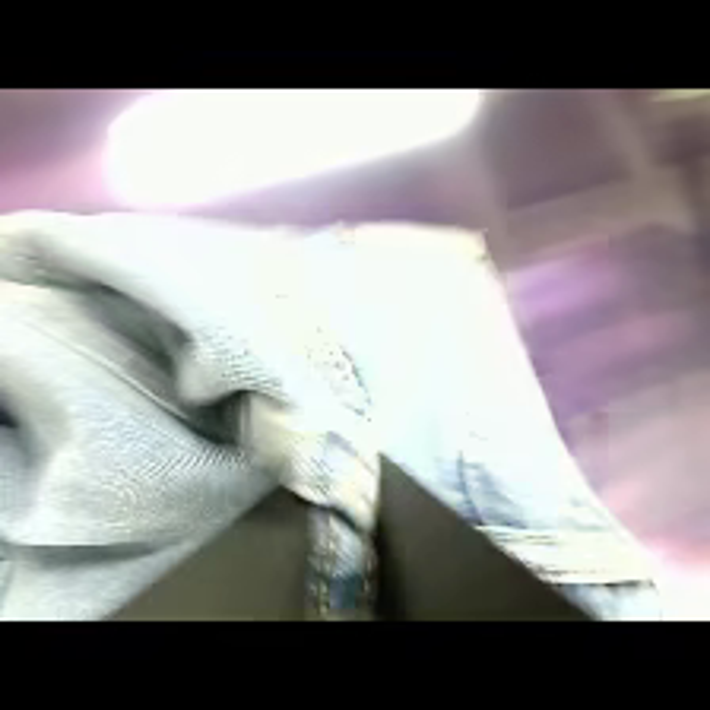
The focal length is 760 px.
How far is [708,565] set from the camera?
0.36 metres
